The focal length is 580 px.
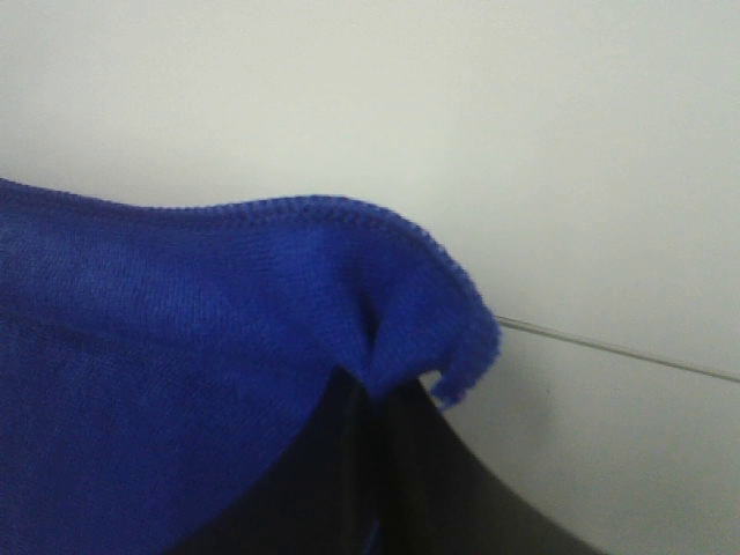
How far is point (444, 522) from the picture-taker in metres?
0.066

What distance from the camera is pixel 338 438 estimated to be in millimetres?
87

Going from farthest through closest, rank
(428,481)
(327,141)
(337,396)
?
1. (327,141)
2. (337,396)
3. (428,481)

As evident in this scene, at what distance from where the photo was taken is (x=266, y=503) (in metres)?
0.071

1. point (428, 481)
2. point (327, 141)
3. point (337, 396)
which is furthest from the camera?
point (327, 141)

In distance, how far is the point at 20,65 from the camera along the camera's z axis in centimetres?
28.4

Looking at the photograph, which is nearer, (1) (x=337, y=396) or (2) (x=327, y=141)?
(1) (x=337, y=396)

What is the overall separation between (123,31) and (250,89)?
7.7 centimetres

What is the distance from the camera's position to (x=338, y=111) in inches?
10.06

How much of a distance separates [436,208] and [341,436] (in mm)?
155

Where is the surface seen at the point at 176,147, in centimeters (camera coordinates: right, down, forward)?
(-8.6, -4.9, 25.8)

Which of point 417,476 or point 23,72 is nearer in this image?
point 417,476

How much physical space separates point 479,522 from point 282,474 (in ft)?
0.089

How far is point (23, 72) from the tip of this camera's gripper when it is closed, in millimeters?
263

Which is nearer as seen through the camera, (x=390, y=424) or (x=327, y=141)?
(x=390, y=424)

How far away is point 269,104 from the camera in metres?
0.261

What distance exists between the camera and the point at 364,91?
0.257 m

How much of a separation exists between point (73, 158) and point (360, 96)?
0.435 feet

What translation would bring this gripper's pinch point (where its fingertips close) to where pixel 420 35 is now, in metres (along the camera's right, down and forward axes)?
(0.023, -0.132, 0.144)

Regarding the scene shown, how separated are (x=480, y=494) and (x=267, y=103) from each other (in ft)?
0.725

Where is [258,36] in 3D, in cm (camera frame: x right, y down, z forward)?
(-5.3, -10.5, 27.7)

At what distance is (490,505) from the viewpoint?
70mm

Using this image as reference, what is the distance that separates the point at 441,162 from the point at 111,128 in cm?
15.1

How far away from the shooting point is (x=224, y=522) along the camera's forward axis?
65mm

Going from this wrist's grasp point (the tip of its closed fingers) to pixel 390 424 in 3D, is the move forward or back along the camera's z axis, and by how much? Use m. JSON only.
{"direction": "back", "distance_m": 0.026}

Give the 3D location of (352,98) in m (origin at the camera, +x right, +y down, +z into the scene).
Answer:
(-0.008, -0.070, 0.257)
